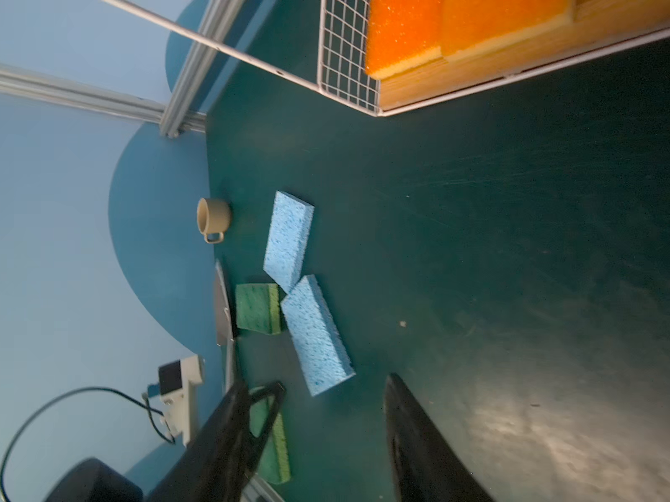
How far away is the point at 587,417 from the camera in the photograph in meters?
0.19

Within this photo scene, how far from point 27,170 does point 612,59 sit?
810 mm

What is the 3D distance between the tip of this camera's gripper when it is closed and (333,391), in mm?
276

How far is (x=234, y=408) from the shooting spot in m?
0.08

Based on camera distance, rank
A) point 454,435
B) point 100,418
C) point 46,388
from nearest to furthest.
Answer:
1. point 454,435
2. point 46,388
3. point 100,418

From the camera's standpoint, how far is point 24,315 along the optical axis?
463 millimetres

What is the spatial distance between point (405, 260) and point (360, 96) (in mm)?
168

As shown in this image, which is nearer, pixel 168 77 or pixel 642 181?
pixel 642 181

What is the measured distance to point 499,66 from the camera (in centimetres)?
19.7

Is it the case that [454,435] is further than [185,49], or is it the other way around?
[185,49]

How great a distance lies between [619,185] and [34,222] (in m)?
0.79

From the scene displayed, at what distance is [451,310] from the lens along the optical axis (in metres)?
0.24

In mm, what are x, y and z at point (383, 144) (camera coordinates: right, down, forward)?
(47, -99, 281)

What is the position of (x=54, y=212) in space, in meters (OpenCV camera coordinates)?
(-0.552, -0.070, 0.501)

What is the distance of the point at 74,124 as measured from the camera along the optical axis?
53.1 cm

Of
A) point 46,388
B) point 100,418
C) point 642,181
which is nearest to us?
point 642,181

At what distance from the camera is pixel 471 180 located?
22.5 centimetres

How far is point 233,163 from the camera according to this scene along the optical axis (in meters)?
0.55

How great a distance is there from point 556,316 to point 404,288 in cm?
10.8

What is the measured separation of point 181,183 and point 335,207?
51.3 cm

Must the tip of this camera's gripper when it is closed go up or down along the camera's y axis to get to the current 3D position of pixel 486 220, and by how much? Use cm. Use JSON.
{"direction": "up", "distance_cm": 6.7}

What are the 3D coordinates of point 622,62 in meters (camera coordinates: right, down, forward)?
(0.158, -0.097, 0.166)

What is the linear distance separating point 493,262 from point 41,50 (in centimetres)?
76.1

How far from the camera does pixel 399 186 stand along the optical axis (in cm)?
27.1

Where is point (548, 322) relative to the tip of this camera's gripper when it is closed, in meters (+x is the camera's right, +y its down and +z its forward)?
(0.144, -0.004, 0.099)

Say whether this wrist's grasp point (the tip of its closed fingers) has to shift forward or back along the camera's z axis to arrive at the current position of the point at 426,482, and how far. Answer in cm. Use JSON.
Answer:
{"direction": "back", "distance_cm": 2.9}
